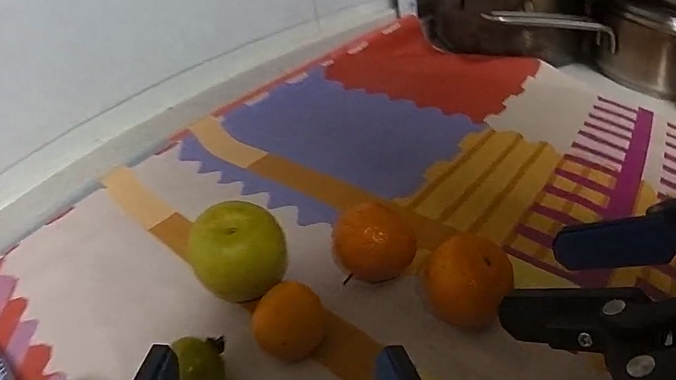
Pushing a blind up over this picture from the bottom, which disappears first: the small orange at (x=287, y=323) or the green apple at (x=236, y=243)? the small orange
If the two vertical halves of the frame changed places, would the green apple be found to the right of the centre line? yes
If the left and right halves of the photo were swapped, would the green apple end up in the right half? yes
